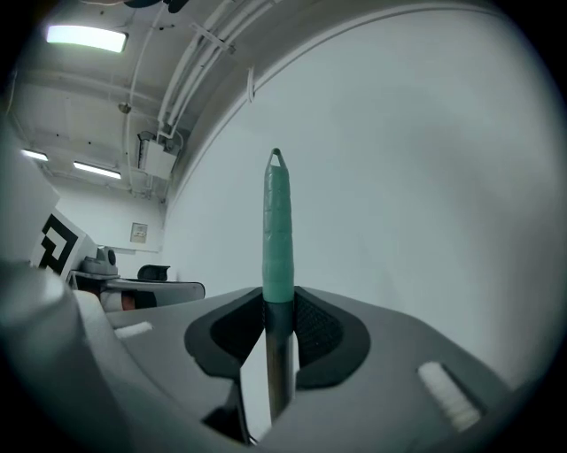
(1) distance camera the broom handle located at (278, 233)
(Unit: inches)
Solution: 3.6in
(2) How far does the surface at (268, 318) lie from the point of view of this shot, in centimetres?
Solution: 8.2cm
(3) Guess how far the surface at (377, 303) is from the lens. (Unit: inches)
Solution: 5.5in
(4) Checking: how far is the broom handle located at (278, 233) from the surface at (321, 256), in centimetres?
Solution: 13.9cm
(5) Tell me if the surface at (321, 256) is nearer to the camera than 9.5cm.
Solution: Nope
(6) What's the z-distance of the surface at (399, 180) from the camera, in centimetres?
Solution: 14.1cm
